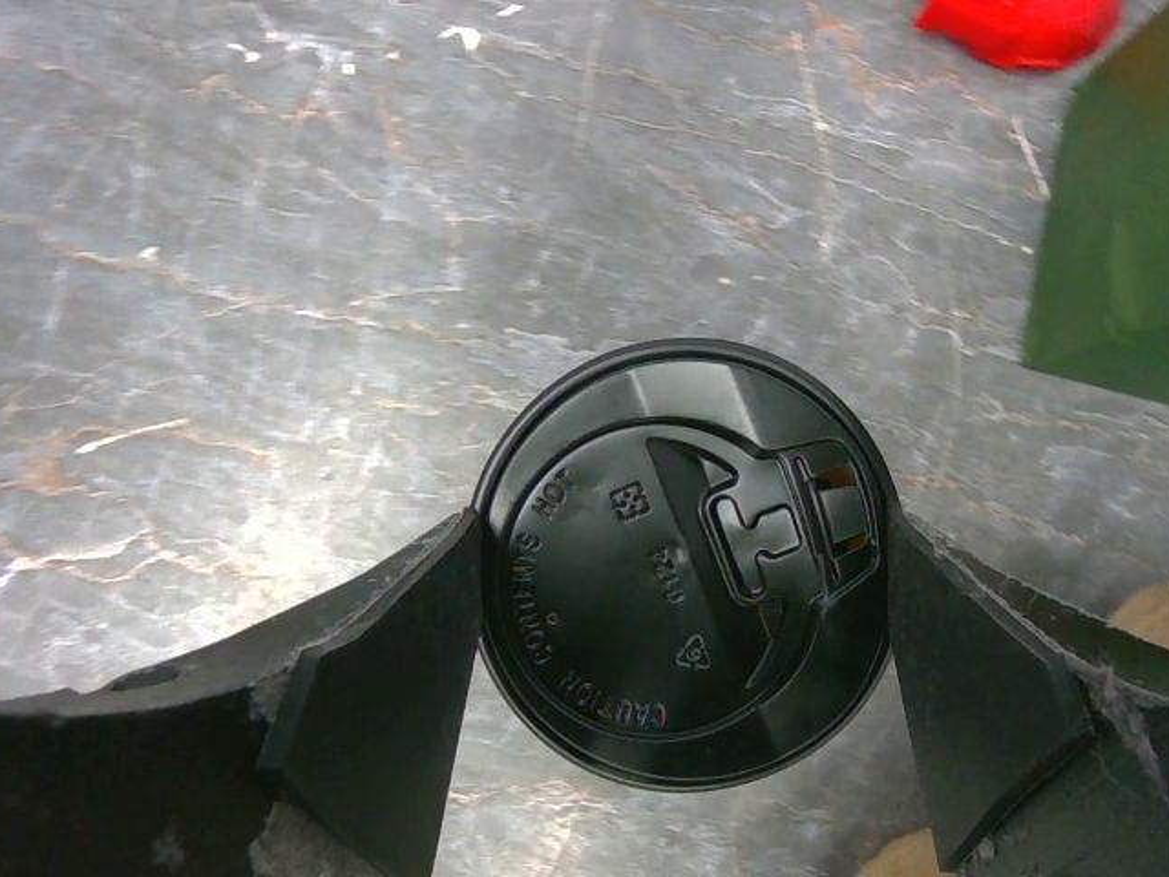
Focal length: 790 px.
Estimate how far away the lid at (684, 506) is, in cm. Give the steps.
Actual span ≈ 8.5 cm
Opposite edges: (684, 340), (684, 788)
Span in pixels = 788 - 340 = 448 px
Distance = focal length * actual span / span in pixels = 790 * 8.5 / 448 = 15.0 cm
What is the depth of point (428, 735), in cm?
11.1
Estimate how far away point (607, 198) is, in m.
0.28
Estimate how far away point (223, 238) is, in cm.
25.8
